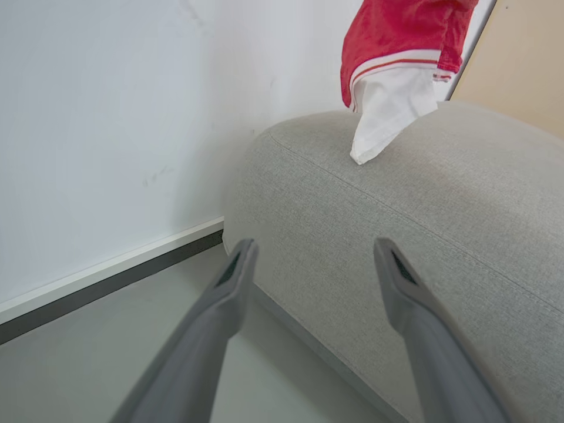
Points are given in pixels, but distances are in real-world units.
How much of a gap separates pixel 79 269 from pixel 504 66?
148.0 cm

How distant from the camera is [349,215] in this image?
32.5 cm

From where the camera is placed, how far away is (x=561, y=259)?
24.9cm

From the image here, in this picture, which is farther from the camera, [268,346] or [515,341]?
[268,346]

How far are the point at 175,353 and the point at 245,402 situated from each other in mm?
436

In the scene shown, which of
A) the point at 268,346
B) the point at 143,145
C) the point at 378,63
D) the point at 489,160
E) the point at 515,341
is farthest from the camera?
the point at 268,346

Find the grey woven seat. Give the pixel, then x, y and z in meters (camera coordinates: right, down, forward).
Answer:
(460, 235), at (0.182, 0.024, 0.274)

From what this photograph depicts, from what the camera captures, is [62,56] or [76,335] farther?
[76,335]

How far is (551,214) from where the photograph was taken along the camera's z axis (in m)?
0.300

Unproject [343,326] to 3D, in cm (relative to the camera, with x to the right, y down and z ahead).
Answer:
(8.0, 14.8, 35.8)

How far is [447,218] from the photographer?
0.287 meters

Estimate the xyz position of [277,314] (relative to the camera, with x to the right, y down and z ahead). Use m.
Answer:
(-0.006, 0.174, 0.480)

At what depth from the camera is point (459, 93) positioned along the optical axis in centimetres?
118.1

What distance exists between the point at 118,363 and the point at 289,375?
263 mm

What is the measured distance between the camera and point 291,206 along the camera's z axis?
369 mm

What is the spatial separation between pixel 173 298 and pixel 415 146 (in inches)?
19.30

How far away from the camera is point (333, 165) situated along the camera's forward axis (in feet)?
1.164

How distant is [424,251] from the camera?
11.01 inches

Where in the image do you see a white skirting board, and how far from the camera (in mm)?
[78, 281], 469 mm
